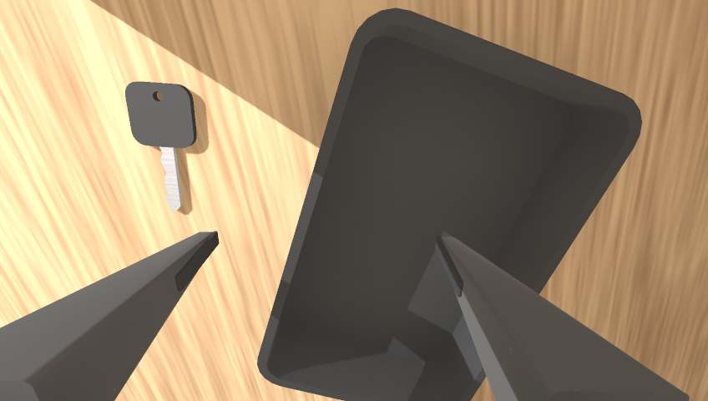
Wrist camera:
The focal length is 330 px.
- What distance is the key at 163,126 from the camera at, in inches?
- around 5.6 in
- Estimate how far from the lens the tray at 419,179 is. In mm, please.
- around 153 mm
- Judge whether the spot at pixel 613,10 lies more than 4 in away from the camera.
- yes
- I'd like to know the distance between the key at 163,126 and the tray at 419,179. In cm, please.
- around 11.8 cm
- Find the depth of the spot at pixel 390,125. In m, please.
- around 0.144 m
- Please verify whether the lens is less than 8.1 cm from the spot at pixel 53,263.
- no
